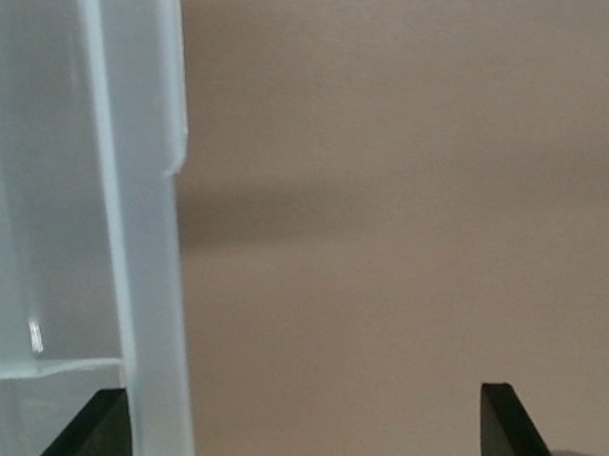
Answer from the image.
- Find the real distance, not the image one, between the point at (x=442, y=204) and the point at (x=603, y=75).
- About 0.113m.
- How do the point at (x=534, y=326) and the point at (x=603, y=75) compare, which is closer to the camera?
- The point at (x=603, y=75).
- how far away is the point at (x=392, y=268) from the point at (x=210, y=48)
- About 0.159m.
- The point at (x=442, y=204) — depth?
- That's 0.331m.
